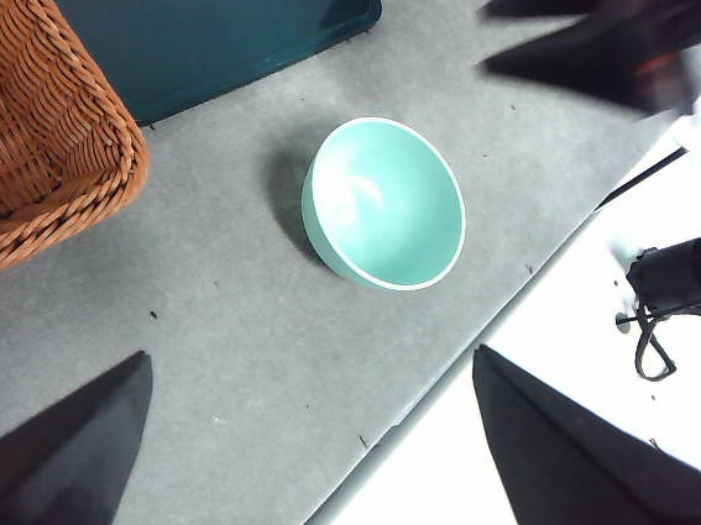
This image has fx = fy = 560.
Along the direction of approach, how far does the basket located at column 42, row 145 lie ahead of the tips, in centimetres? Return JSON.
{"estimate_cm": 21.2}
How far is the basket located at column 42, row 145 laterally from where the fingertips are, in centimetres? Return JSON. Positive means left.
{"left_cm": 15.6}
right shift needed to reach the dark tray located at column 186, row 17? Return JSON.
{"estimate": false}
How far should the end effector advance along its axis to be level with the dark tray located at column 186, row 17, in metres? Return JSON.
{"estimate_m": 0.322}
